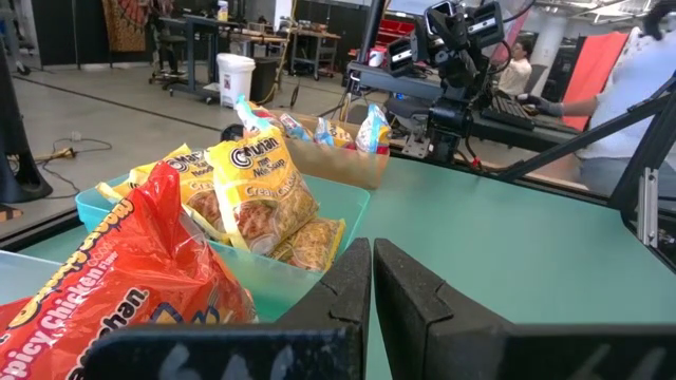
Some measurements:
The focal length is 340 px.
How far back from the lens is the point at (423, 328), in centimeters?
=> Approximately 6.0 centimeters.
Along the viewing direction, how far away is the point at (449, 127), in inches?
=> Approximately 28.1 inches.
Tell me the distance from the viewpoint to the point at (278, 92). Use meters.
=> Approximately 4.207 meters.
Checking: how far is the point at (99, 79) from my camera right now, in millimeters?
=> Approximately 3981 millimeters.
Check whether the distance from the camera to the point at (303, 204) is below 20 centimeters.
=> No.
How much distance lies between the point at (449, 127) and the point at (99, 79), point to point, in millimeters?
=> Approximately 4638 millimeters.
